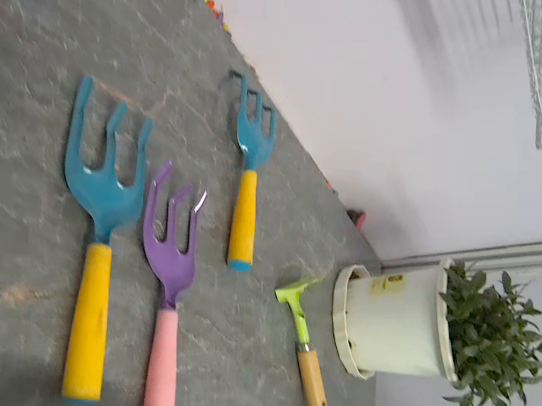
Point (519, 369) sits 61.8 cm from the camera.
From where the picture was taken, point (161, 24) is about 43.3 cm away.
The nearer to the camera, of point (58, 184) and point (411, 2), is point (58, 184).
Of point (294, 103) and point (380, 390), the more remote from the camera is point (380, 390).
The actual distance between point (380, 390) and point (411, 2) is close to 59.3 cm.
